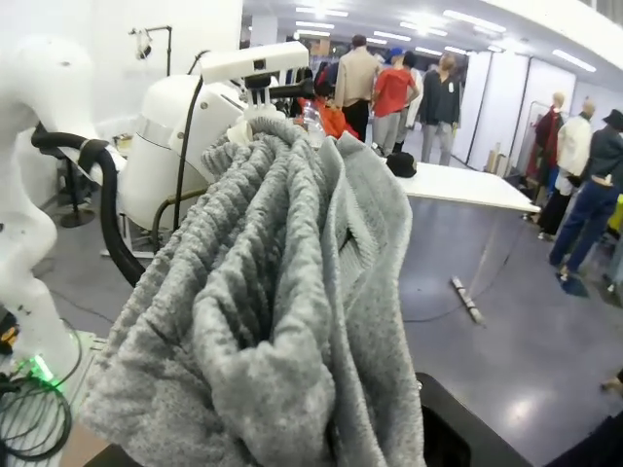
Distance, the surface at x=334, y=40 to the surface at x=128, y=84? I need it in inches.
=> 147.8 inches
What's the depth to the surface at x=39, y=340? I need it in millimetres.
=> 623 millimetres
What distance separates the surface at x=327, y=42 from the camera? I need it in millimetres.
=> 5322 millimetres
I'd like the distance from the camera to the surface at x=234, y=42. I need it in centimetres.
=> 333.0 centimetres
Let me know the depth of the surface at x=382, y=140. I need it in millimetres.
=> 3684 millimetres
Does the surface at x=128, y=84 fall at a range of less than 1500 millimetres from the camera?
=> no
